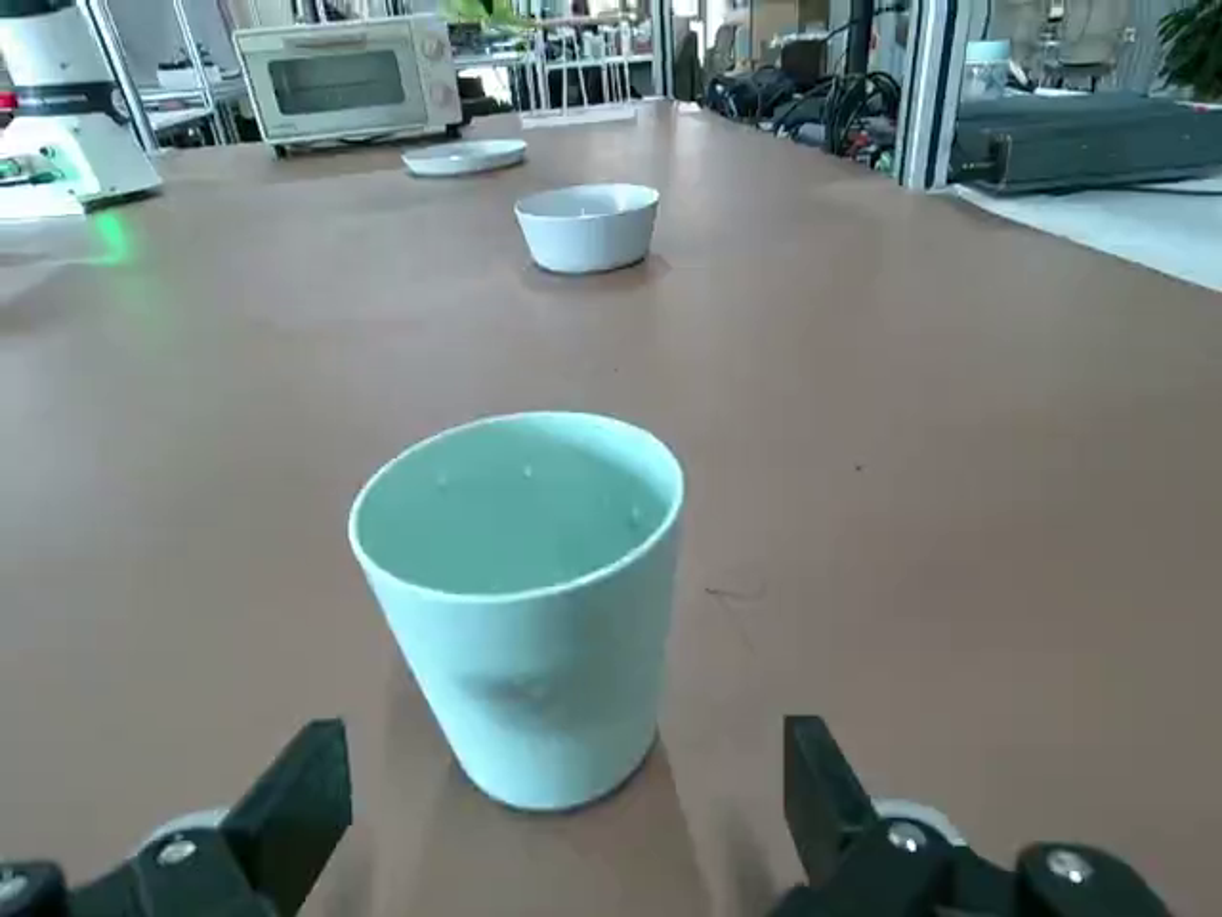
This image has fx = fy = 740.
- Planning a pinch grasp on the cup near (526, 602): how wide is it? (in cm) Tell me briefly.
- Probably around 6.6 cm.
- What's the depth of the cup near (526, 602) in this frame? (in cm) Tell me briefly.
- Somewhere near 14.0 cm.
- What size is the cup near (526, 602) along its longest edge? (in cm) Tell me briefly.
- 10.1 cm or so.
